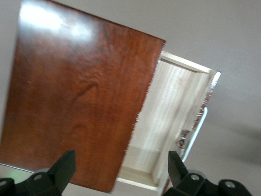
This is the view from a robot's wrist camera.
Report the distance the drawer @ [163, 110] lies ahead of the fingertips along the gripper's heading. 9.3 inches.
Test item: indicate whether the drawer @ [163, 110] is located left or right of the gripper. Right.
